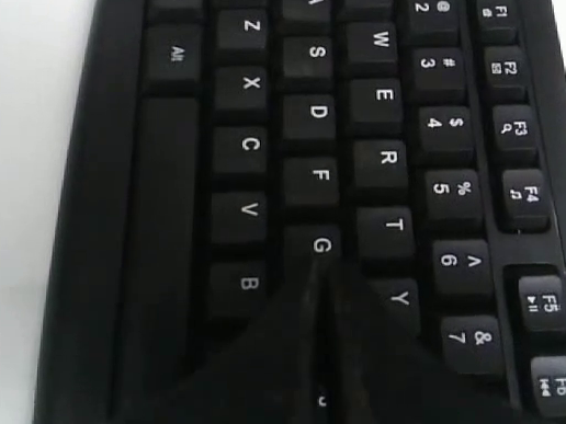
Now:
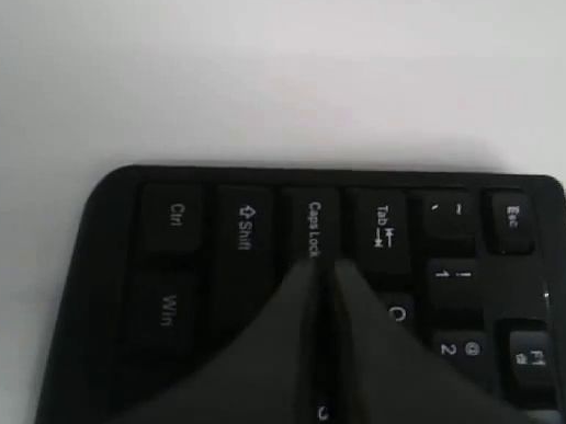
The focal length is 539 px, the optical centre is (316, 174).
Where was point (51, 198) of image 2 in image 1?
out of view
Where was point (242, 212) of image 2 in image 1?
out of view
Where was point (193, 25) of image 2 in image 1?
out of view
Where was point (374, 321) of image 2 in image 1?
on the gripper
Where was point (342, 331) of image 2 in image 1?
on the gripper
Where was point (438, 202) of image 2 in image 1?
out of view
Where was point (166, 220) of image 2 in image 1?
out of view
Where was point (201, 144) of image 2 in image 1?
out of view
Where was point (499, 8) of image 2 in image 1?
out of view
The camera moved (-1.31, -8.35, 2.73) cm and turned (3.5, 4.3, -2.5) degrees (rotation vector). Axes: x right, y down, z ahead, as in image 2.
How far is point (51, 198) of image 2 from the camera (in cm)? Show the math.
Match in image 1: out of view, so can't triangulate
Depth by eye ≈ 16.0 cm
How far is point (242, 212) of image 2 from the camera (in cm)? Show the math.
Match in image 1: out of view, so can't triangulate
Depth by eye ≈ 14.7 cm
